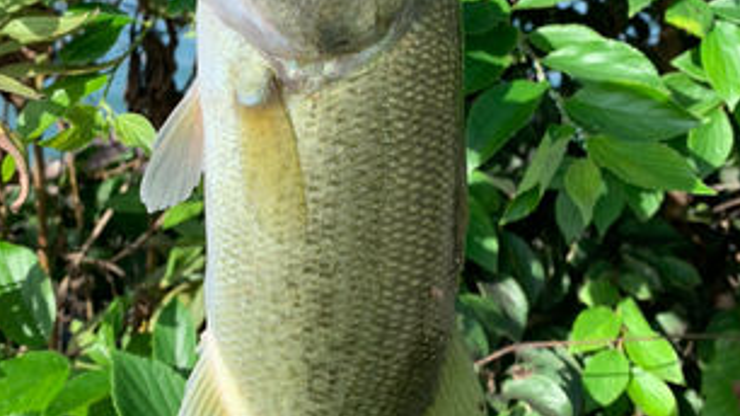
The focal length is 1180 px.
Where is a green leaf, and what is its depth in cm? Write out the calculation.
Pixel: (629, 112)
Edge pixels: (564, 102), (697, 124)
Apparent size = √((697 - 564)² + (124 - 102)²) = 135 px
Actual size ≈ 6.0 cm
Distance = focal length × actual size / apparent size = 1180 × 6.0 / 135 = 52.4 cm
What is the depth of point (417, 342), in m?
0.443
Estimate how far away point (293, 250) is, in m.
0.428
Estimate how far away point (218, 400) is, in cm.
46.3
